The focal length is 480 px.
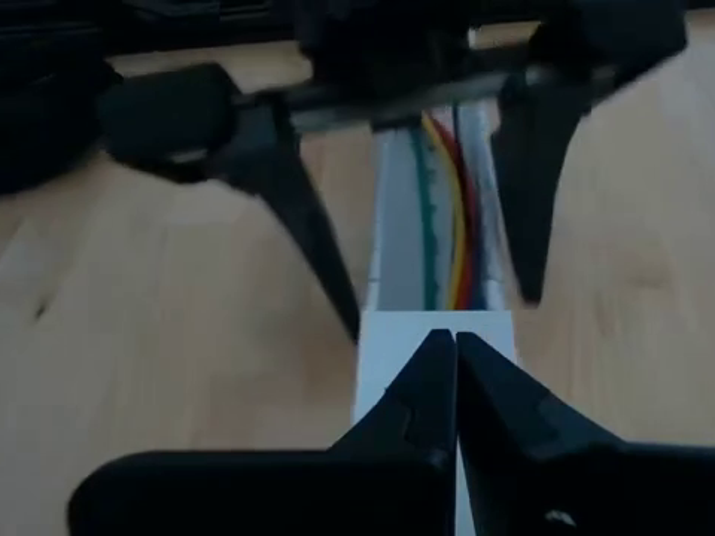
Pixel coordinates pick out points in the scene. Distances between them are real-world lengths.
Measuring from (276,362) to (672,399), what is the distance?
0.549 ft

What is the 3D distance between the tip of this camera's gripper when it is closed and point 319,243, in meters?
0.08

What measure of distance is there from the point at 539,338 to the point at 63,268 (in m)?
0.25

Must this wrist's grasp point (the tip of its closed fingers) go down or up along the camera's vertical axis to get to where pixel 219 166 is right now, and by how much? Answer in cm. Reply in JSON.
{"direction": "up", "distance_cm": 5.2}

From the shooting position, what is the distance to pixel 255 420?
0.679 feet

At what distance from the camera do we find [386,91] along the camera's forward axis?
17.2 cm

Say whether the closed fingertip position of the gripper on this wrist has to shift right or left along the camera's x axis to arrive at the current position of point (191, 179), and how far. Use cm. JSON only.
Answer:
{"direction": "left", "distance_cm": 7.7}

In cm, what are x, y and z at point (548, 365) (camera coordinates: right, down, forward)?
(8.2, 4.2, 20.2)

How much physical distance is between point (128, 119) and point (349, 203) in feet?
0.45

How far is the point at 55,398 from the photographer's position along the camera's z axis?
0.23 meters

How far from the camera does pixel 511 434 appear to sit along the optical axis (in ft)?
0.20

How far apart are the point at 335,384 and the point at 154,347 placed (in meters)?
0.09

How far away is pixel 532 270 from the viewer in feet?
0.61

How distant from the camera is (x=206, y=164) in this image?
16.6 cm

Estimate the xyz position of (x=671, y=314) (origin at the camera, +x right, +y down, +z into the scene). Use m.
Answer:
(0.142, 0.021, 0.208)

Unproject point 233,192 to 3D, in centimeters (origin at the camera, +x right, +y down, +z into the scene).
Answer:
(-7.3, -4.4, 29.5)

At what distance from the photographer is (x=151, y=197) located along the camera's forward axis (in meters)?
0.30

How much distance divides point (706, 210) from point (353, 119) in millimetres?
197

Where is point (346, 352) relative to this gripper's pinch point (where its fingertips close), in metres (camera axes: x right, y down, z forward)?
(-0.025, 0.019, 0.113)

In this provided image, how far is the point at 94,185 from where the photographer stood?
0.31 metres

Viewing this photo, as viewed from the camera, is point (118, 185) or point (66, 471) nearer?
point (66, 471)

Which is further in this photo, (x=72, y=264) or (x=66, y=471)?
(x=72, y=264)

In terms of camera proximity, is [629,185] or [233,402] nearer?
[233,402]

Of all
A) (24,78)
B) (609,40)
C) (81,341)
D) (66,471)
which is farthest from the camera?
(24,78)

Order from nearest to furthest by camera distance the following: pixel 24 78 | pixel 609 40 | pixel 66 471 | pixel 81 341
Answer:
pixel 609 40
pixel 66 471
pixel 81 341
pixel 24 78

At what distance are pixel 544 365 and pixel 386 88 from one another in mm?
130

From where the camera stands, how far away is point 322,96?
0.17 m
